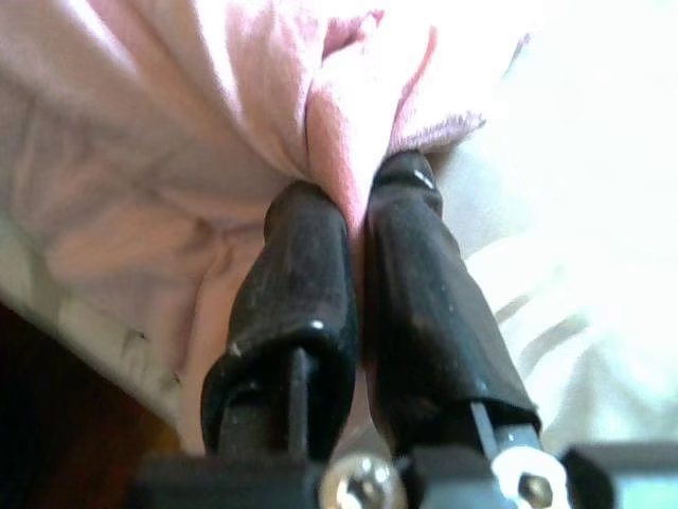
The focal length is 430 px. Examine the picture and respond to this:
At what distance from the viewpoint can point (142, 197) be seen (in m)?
0.113

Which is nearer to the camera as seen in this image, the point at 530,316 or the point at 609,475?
the point at 609,475

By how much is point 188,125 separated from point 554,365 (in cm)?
11.0

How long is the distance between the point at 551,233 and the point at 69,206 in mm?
139

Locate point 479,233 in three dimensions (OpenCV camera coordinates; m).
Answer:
(0.038, -0.005, 0.114)

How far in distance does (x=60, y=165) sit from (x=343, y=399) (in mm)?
100

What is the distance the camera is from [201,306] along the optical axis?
108mm

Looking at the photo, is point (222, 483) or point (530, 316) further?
point (530, 316)

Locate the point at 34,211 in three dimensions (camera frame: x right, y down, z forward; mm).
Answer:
(-90, -12, 125)

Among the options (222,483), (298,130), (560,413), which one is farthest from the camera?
(560,413)

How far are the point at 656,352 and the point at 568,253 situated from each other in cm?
3.4

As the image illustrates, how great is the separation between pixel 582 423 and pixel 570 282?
0.124 feet

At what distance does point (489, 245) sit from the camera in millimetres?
115

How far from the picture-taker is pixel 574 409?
0.366 ft

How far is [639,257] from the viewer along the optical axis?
4.84 inches

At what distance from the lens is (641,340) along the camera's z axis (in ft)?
0.378

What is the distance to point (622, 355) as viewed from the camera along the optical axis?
114 mm

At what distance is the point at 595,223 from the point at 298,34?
4.05 inches

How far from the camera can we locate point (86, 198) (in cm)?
11.7

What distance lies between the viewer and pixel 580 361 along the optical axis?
0.114 metres

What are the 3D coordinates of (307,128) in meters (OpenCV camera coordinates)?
(-0.005, -0.021, 0.075)

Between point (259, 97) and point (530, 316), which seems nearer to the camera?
point (259, 97)

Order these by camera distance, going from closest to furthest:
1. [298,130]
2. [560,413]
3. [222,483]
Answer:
1. [222,483]
2. [298,130]
3. [560,413]
